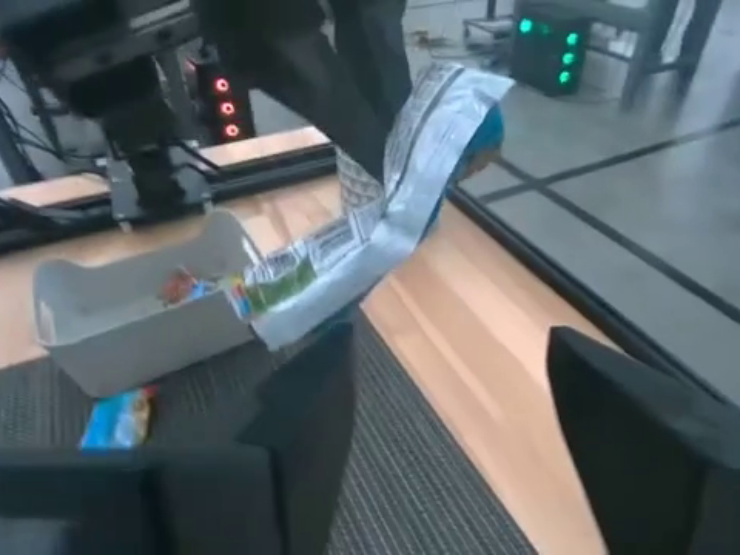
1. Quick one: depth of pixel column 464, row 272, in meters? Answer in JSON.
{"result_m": 0.587}
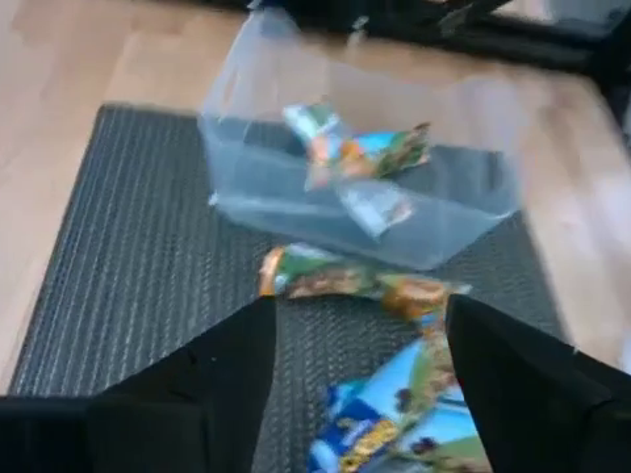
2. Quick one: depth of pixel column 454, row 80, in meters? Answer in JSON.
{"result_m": 0.456}
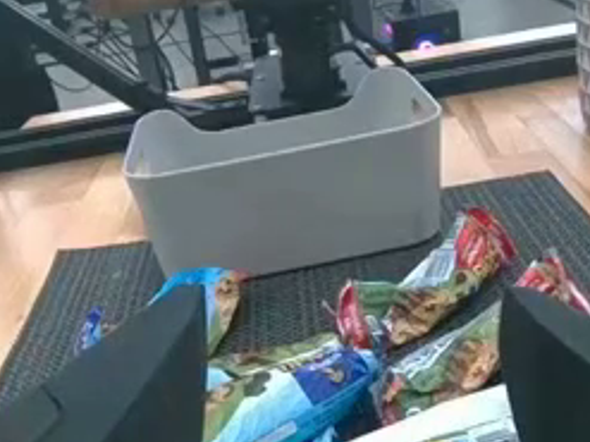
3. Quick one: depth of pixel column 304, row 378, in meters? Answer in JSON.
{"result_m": 0.323}
